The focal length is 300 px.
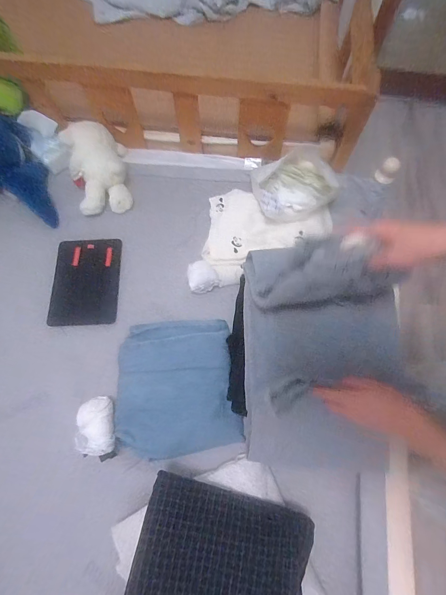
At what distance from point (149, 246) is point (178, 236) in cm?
8.7

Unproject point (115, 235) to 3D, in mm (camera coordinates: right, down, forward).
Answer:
(-299, -174, 833)

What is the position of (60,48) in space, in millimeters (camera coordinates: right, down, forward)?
(-863, -1326, 1586)

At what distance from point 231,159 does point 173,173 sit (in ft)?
0.63

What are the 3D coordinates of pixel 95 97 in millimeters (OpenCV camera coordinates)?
(-356, -560, 835)

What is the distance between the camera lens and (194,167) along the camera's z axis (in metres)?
0.91

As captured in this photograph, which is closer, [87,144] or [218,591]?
[218,591]

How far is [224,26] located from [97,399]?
4.732ft

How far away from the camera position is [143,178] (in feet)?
2.96

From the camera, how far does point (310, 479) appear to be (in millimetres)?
602

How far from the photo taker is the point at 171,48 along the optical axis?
1.32 m

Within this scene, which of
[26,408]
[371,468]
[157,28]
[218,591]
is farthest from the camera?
[157,28]

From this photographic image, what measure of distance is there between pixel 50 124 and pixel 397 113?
1.76m

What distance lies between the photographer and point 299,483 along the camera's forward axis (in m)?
0.61

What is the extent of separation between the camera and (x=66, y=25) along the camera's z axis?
150.3 centimetres

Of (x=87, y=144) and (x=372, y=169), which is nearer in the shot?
(x=87, y=144)

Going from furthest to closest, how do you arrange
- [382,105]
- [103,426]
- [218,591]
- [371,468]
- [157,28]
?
[382,105] > [157,28] > [103,426] > [371,468] > [218,591]

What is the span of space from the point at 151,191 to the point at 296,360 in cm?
65.5

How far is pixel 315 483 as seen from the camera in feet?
1.99

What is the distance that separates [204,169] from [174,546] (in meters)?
0.91

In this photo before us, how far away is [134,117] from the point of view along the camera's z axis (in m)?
0.90

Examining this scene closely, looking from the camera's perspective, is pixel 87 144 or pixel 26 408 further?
pixel 87 144

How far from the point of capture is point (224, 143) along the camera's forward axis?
3.028ft
